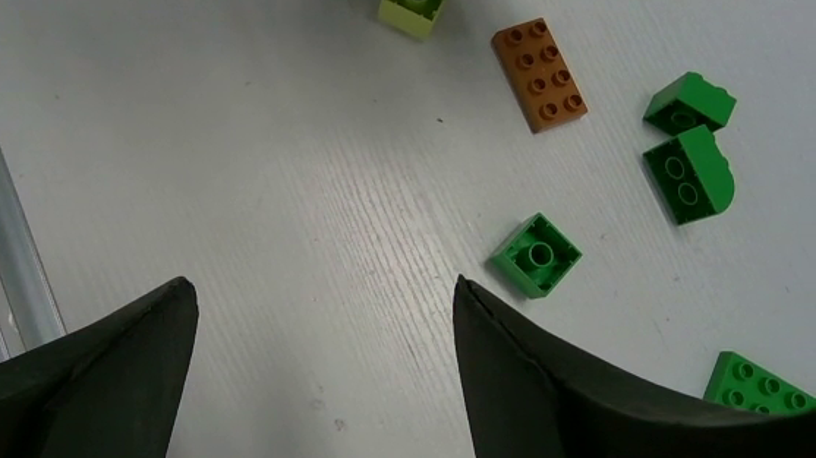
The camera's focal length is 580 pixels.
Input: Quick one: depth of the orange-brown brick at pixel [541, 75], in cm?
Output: 33.0 centimetres.
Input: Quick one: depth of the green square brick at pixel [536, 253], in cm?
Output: 30.5 centimetres.
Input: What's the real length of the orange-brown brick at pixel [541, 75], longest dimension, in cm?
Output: 6.3 centimetres.
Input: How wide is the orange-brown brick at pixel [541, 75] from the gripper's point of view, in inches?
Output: 1.4 inches.
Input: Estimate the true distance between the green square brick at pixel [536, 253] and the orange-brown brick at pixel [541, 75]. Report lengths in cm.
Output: 10.6 centimetres.
